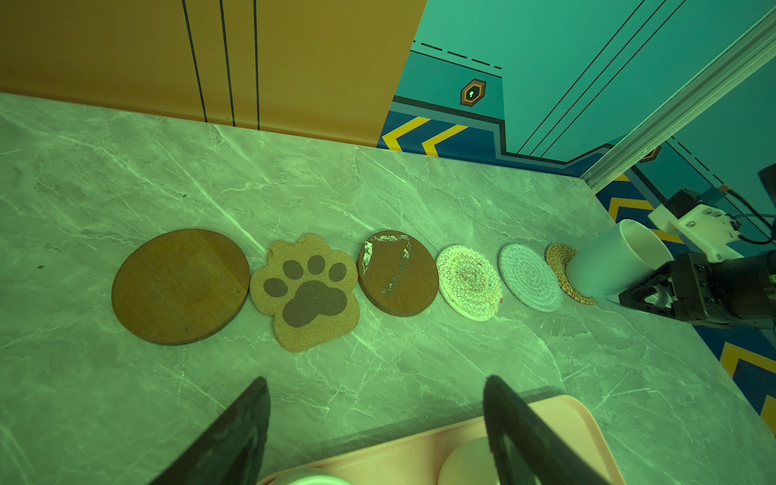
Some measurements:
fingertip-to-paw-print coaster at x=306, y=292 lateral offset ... Left: 0.075 m
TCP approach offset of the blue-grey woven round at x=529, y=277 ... 0.284 m
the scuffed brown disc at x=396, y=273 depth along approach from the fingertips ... 0.222 m
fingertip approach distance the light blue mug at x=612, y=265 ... 0.253 m
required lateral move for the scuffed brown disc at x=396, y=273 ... Right
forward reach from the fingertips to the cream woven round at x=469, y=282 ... 0.246 m
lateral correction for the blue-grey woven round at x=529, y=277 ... Right
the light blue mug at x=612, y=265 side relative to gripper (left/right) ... Right
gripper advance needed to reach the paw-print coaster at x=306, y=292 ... 0.177 m
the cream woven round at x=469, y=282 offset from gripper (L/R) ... Right: 0.129 m
